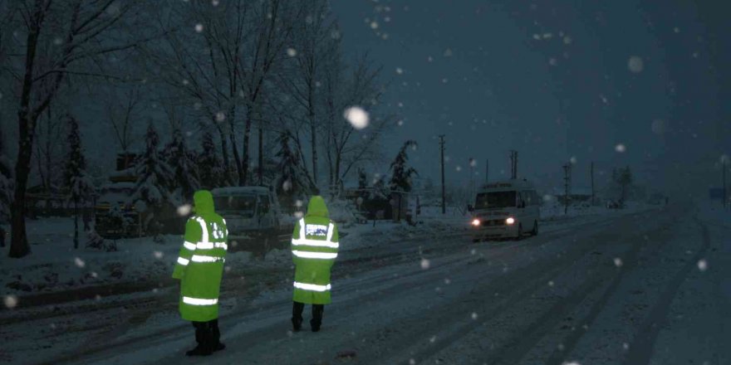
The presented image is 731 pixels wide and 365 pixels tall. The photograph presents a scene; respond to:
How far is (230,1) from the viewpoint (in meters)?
28.1

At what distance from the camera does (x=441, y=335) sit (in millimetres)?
7781

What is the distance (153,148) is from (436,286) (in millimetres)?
21342

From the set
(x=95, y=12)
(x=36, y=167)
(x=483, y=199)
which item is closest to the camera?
(x=95, y=12)

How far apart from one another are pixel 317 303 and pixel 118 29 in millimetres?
14667

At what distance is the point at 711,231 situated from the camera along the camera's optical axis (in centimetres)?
2969

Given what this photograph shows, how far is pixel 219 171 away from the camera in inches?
1797

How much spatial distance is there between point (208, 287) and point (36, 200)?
174ft

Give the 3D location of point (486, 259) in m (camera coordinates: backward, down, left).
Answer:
(-17.64, 2.32, -3.64)

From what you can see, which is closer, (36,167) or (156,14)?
(156,14)

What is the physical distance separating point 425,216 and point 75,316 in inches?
2081

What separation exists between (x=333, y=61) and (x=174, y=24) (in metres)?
16.7

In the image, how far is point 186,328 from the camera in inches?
330

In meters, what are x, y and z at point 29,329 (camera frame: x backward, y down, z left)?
(-8.59, 2.16, 4.93)

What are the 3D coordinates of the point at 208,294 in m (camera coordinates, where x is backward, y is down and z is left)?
(-6.68, 1.29, 1.79)

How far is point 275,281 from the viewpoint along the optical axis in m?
13.4

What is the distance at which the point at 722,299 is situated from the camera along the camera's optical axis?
10000 millimetres

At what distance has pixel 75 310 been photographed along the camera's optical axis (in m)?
10.2

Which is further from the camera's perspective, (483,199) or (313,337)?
(483,199)

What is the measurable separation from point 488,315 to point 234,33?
23.2 m

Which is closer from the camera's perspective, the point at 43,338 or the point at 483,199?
the point at 43,338

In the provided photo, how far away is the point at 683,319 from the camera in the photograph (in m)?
8.49

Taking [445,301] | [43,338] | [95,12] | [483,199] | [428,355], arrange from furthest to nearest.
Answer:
[483,199], [95,12], [445,301], [43,338], [428,355]
